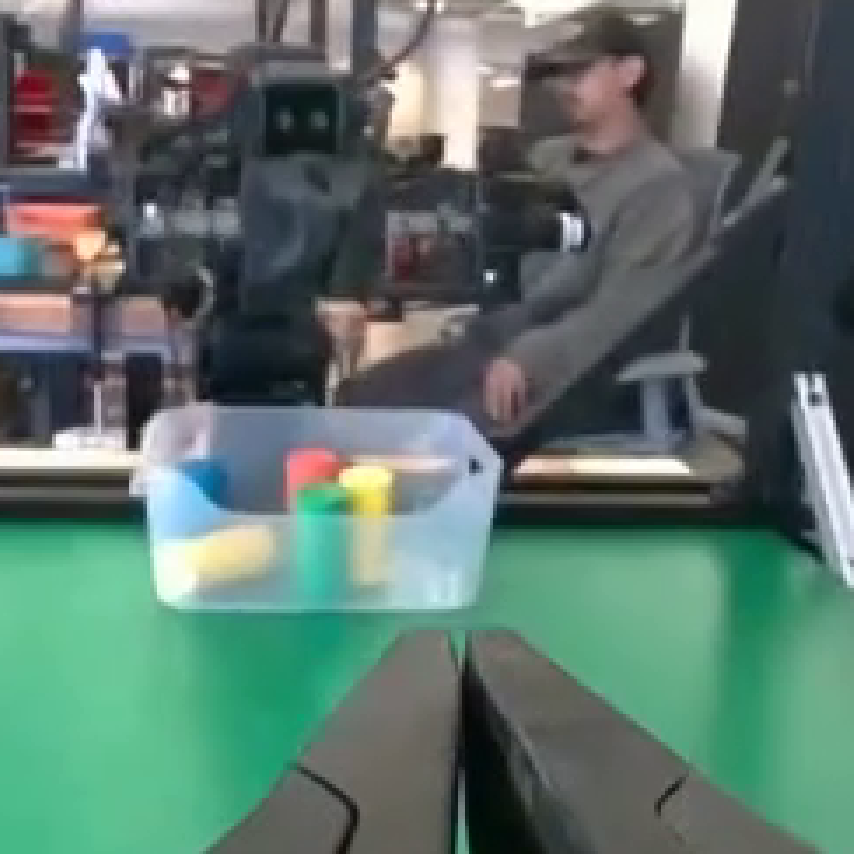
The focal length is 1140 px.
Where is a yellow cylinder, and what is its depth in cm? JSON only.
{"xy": [225, 558], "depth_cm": 61.6}
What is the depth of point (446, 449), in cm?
71.6
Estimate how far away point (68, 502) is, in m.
0.760
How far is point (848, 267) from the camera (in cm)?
75.2
